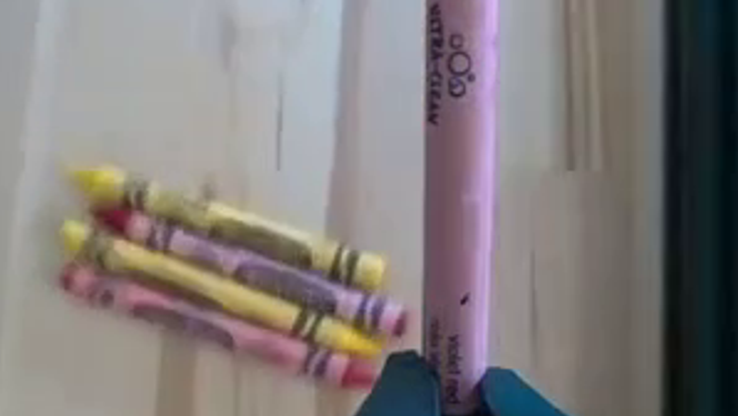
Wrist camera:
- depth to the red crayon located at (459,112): 9.4 cm
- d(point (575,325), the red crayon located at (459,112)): 14.4 cm
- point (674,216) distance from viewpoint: 22.5 cm
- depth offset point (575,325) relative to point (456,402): 12.9 cm
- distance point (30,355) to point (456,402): 16.4 cm
